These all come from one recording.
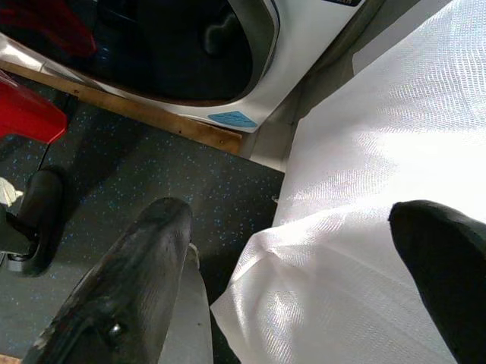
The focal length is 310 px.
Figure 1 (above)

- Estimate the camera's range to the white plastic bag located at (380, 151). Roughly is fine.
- 175 mm
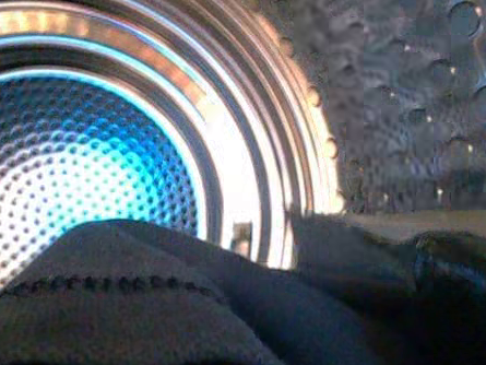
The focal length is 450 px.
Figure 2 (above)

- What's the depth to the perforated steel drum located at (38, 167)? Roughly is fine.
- 459 mm
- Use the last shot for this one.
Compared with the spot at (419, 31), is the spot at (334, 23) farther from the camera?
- yep
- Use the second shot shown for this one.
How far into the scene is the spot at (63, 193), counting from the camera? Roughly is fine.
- 468 mm
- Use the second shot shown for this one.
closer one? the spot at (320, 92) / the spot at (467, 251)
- the spot at (467, 251)
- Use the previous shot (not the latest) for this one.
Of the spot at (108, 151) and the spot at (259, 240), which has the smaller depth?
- the spot at (259, 240)
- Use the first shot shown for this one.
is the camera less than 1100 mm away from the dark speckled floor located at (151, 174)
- yep
